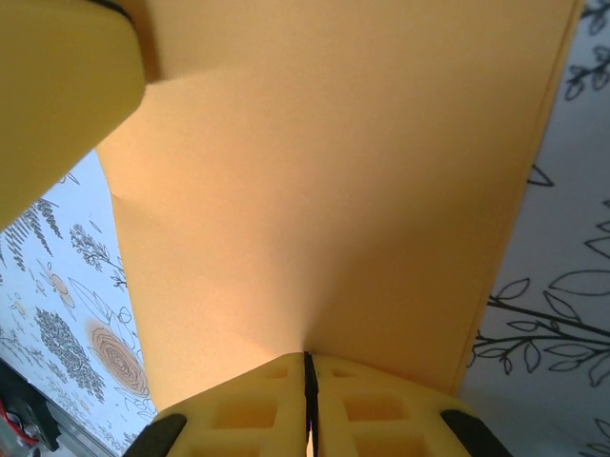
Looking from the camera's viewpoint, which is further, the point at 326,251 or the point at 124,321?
the point at 124,321

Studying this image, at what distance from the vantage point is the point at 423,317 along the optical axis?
0.068 m

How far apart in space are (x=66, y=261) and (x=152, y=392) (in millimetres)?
64

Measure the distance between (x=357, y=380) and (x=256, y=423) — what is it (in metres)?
0.021

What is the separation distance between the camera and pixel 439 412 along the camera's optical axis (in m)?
0.061

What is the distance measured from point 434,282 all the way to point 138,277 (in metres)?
0.091

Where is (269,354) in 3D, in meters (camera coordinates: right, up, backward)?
(-0.010, -0.033, -0.097)

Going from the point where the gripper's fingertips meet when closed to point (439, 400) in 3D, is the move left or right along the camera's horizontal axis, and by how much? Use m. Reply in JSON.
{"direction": "right", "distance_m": 0.022}

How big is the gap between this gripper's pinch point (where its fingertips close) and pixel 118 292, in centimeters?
8.2

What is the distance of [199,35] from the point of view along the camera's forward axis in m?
0.067

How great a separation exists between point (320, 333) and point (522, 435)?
0.141 ft

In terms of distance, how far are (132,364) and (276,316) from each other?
103 mm

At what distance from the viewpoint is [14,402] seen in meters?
0.314

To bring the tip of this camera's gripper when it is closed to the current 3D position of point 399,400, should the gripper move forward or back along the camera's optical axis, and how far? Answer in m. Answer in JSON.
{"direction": "back", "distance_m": 0.026}

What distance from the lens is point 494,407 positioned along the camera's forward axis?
0.228 feet

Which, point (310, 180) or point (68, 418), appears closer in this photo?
point (310, 180)

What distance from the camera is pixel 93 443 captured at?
26.4 centimetres

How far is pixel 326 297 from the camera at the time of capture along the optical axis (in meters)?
0.078

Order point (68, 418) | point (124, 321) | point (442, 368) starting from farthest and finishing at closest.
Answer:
1. point (68, 418)
2. point (124, 321)
3. point (442, 368)

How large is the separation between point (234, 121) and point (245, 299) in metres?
0.044

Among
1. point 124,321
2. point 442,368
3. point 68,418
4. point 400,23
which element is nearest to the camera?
point 400,23

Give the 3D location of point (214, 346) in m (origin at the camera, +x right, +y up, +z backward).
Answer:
(-0.027, -0.034, -0.108)

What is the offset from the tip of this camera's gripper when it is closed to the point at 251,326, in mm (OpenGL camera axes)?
(-16, 10, -2)

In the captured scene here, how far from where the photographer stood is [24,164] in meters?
0.052

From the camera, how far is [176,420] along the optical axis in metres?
0.060

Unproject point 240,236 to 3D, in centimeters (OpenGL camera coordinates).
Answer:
(-1.5, -0.2, -8.4)
